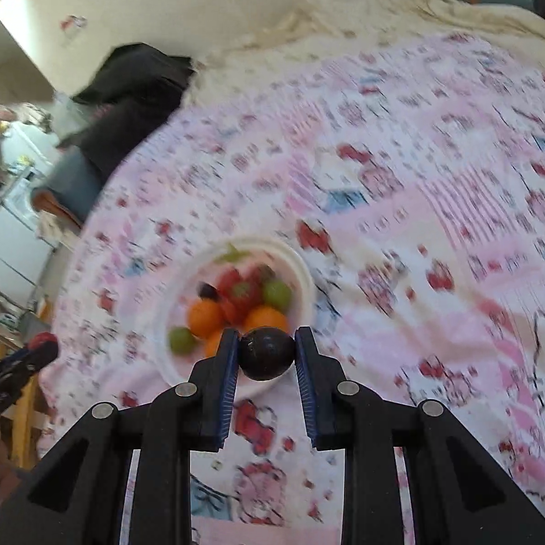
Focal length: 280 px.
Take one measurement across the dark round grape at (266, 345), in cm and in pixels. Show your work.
Physical size ≈ 2.4 cm
Edge pixels: (266, 326), (266, 380)
Size in the image = 380 − 326 = 54 px
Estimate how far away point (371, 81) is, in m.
0.46
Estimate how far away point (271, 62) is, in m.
0.85
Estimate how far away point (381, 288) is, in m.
0.24
